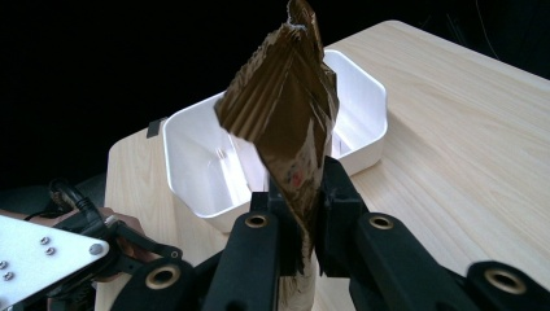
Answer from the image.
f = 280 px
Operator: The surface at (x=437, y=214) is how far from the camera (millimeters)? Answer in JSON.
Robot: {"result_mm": 276}
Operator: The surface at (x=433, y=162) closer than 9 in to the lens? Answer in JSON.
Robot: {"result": false}
